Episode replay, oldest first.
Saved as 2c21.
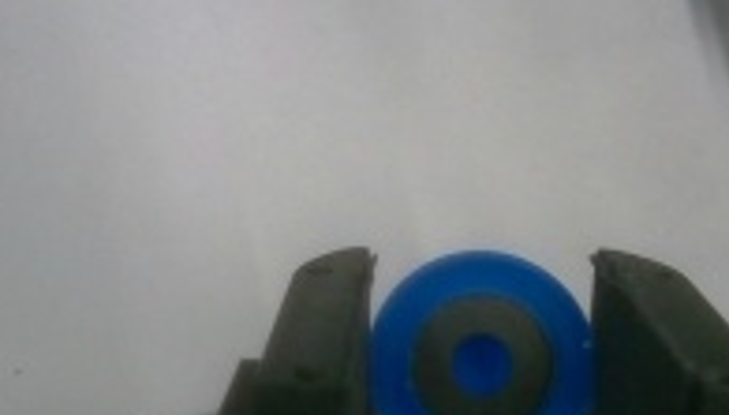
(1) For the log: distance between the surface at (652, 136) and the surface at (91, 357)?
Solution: It's about 11.7 cm.
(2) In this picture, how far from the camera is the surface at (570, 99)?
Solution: Maybe 16.3 cm.
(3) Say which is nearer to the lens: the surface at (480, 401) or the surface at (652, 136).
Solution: the surface at (480, 401)
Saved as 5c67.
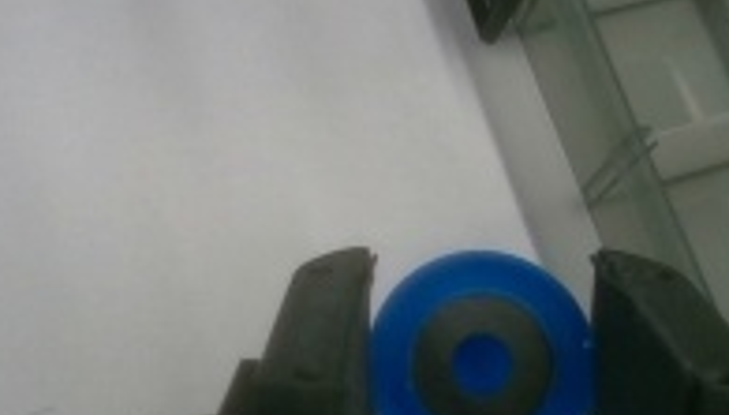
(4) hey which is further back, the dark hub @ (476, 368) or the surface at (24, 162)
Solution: The surface at (24, 162), it's more distant.
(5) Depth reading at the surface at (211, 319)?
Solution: About 17.8 cm from the camera.
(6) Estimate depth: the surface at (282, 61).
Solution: 19.8 cm.
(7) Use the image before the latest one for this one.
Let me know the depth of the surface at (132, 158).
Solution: The surface at (132, 158) sits about 15.9 cm away.
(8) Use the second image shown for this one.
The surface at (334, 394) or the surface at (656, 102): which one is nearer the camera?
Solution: The nearer one is the surface at (334, 394).
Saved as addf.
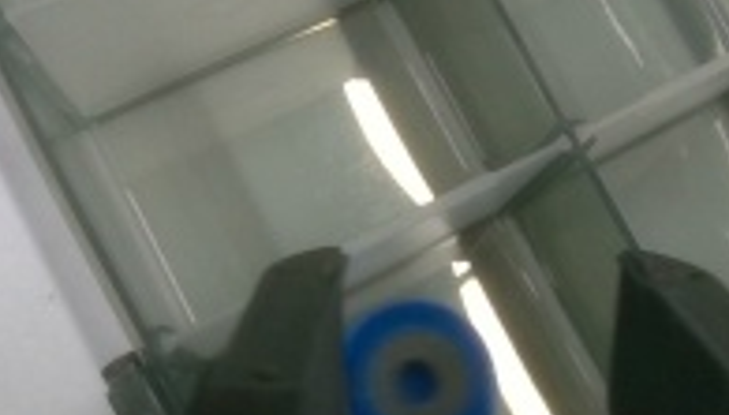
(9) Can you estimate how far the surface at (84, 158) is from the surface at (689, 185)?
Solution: Close to 11.3 cm.
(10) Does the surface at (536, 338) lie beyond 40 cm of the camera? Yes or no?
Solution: no
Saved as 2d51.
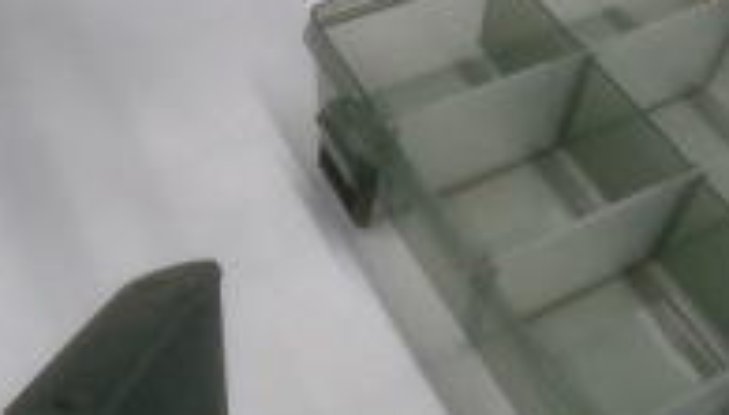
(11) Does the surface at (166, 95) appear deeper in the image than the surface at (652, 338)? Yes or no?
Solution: yes
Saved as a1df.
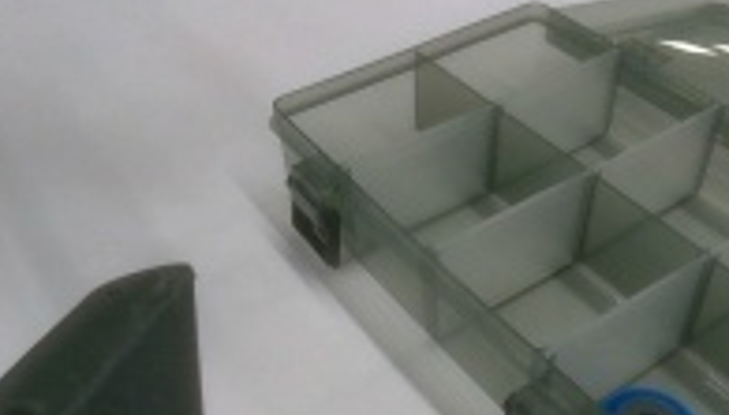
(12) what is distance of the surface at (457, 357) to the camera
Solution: Estimated at 24.4 cm.
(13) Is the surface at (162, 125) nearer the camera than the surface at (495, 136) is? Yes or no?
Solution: no
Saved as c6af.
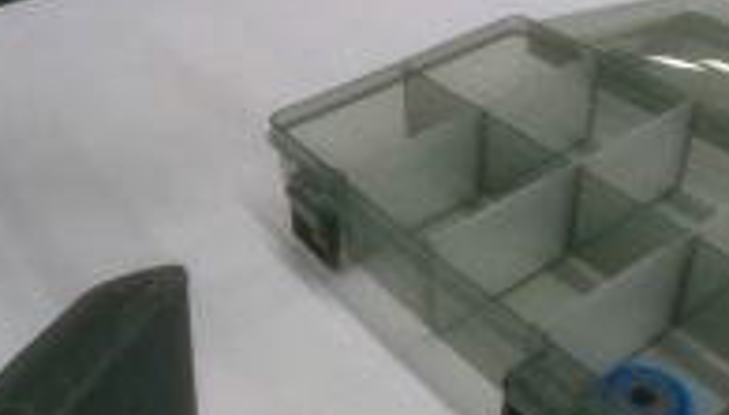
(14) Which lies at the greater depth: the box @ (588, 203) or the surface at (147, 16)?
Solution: It would be the surface at (147, 16).
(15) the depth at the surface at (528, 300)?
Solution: Its depth is about 27.4 cm.
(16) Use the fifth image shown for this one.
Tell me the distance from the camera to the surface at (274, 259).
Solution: The camera is 28.9 cm from the surface at (274, 259).
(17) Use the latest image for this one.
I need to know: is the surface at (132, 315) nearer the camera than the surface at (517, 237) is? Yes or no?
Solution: yes
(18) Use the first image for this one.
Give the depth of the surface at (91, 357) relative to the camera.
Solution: Approximately 15.1 cm.
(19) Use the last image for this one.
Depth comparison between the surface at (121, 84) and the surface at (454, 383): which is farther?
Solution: The surface at (121, 84), I'd say.
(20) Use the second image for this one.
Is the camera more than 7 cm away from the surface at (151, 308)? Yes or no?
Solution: yes
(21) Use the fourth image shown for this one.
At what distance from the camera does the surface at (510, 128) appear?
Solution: 23.4 cm, roughly.
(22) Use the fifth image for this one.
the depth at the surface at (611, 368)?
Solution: Roughly 22.4 cm.
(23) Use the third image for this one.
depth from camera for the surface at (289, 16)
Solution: 14.7 cm.
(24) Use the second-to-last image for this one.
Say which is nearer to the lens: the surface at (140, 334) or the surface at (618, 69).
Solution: The surface at (140, 334) sits closer.
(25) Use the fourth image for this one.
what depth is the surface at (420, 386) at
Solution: Close to 20.8 cm.
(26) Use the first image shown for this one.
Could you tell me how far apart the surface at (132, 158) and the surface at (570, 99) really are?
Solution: Straight line: 8.7 cm.
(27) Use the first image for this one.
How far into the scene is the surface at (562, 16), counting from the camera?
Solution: The depth is 16.7 cm.
